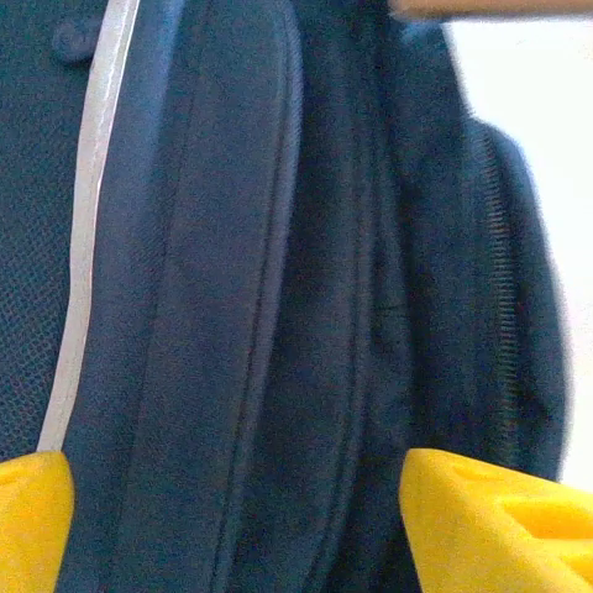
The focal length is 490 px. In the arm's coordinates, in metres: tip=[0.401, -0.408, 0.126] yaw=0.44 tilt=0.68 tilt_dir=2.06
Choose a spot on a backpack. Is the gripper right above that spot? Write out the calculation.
Backpack: pixel (314, 159)
Going straight down, the gripper lands at: (241, 459)
Error right in the picture ≈ 0.021 m
Error up in the picture ≈ 0.078 m
Picture right, in the arm's axes = (cos(yaw), sin(yaw)) = (cos(0.44), sin(0.44)) = (0.905, 0.426)
Picture up, in the arm's axes = (-sin(yaw), cos(yaw)) = (-0.426, 0.905)
Move = error right × picture right + error up × picture up = 0.021 × (0.905, 0.426) + 0.078 × (-0.426, 0.905) = (-0.014, 0.080) m
Goal = tip + move = (0.401, -0.408) + (-0.014, 0.080) = (0.387, -0.328) m
Distance to move = √((-0.014)² + 0.080²) = 0.081 m
Lined up (within 0.02 m)? 0.081 ≥ 0.02, so no
